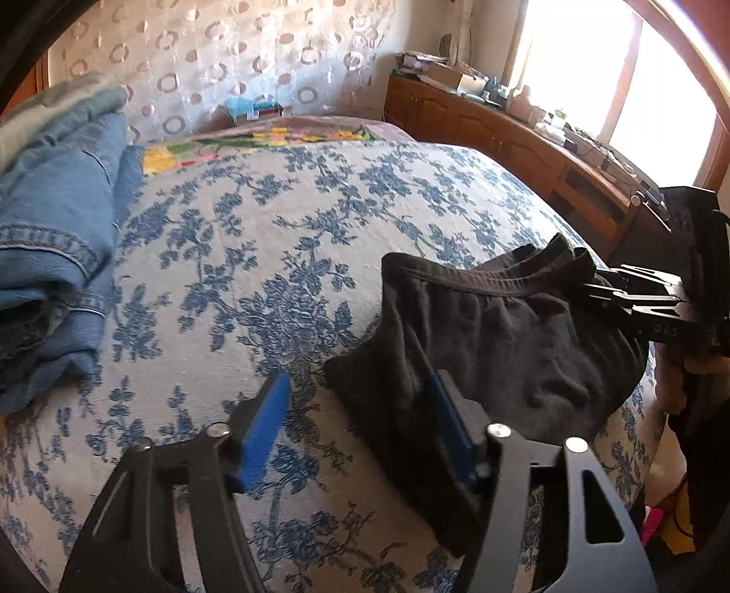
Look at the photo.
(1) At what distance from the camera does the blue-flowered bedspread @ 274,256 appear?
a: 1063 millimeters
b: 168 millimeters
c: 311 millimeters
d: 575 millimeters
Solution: b
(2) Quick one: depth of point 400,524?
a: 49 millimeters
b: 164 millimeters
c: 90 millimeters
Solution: c
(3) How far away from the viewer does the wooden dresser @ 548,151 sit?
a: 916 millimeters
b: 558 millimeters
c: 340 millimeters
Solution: a
